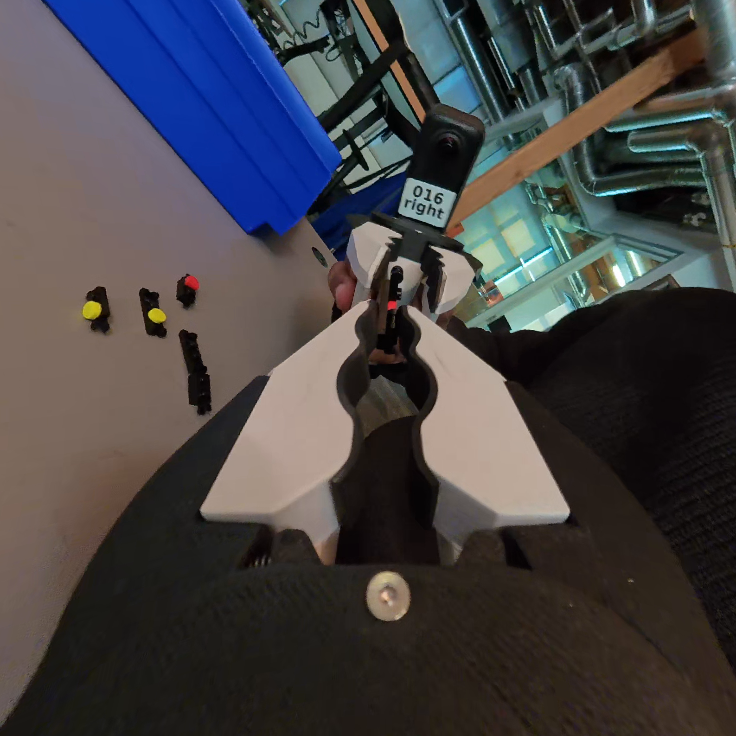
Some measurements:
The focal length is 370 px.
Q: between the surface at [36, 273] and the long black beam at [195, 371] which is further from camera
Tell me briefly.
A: The long black beam at [195, 371] is the farther one.
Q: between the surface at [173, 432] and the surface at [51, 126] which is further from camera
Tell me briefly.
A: The surface at [51, 126] is the farther one.
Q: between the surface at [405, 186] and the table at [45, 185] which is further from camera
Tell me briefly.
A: The surface at [405, 186] is the farther one.
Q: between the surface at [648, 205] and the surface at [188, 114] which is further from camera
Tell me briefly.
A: The surface at [648, 205] is the farther one.
